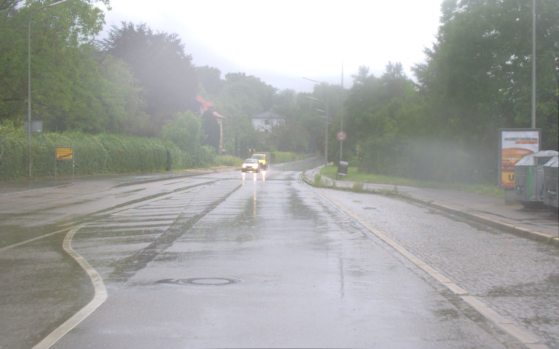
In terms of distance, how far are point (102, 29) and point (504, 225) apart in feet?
154

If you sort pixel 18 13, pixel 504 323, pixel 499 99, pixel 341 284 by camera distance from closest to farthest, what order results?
pixel 504 323 → pixel 499 99 → pixel 341 284 → pixel 18 13

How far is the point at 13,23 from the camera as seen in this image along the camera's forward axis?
6937cm

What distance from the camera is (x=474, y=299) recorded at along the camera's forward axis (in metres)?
10.9

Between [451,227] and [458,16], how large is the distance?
26621 millimetres

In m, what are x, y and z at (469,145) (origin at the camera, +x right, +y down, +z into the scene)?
(11.17, -1.45, 58.01)

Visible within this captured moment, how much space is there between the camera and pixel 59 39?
6347 centimetres

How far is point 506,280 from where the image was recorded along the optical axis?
1321 centimetres

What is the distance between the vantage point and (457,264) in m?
14.9

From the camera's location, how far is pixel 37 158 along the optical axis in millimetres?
49379

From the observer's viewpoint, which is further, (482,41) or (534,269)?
(482,41)

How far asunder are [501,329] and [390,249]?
25.1 ft

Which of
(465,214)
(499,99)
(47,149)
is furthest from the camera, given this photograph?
(47,149)

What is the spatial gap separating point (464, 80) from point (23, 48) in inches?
1225

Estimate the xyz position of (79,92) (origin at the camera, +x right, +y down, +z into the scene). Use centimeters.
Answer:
(-1293, -513, 6518)

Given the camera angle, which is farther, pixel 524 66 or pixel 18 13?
pixel 18 13

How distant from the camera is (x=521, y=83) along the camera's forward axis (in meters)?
46.3

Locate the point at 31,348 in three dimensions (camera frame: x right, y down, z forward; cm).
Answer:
(-196, 141, 794)

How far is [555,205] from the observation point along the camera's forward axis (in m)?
26.8

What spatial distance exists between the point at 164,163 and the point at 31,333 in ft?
222

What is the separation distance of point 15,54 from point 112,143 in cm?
853

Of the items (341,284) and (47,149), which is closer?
(47,149)

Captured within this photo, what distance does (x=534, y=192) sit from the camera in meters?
26.9
